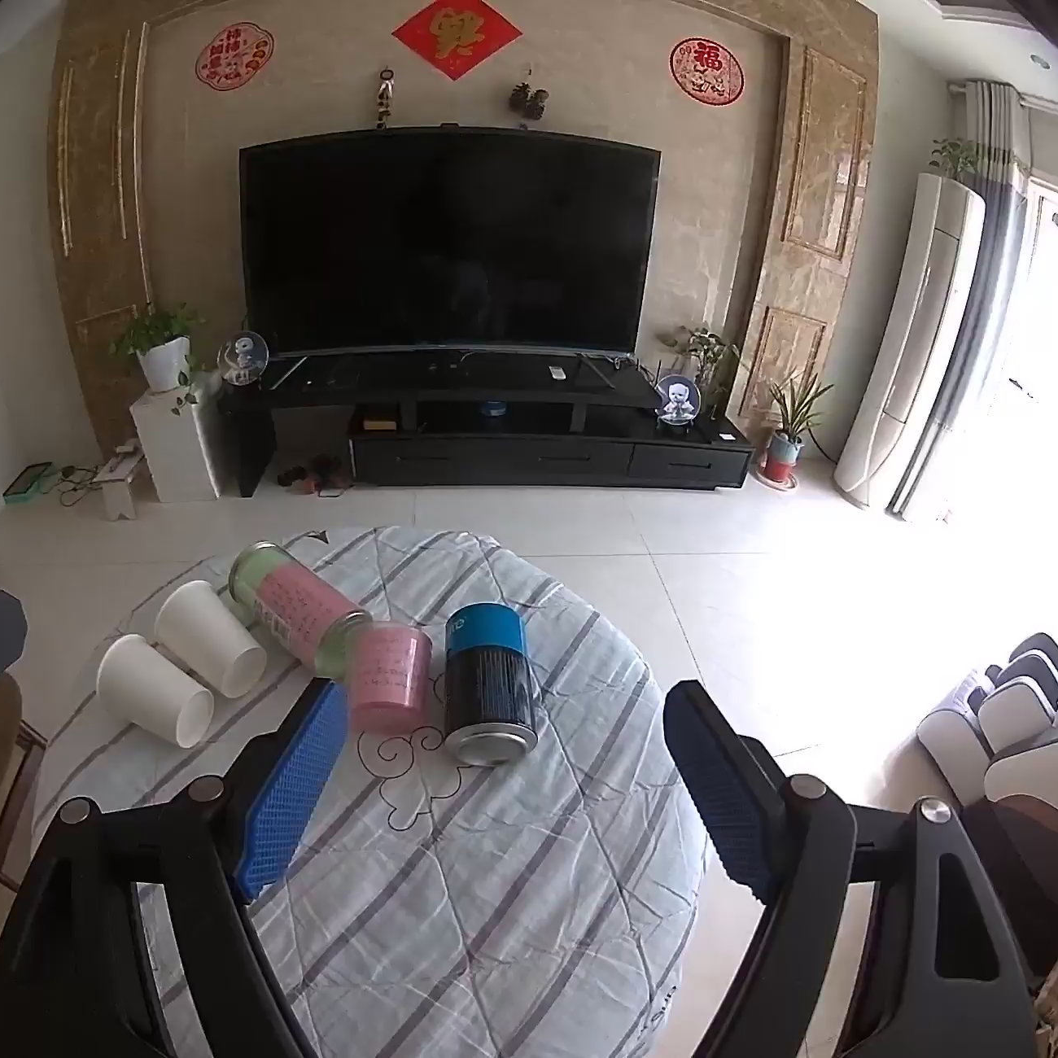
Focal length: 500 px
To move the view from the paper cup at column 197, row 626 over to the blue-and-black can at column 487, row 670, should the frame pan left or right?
Right.

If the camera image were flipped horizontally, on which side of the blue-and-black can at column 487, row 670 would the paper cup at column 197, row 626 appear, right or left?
Right.

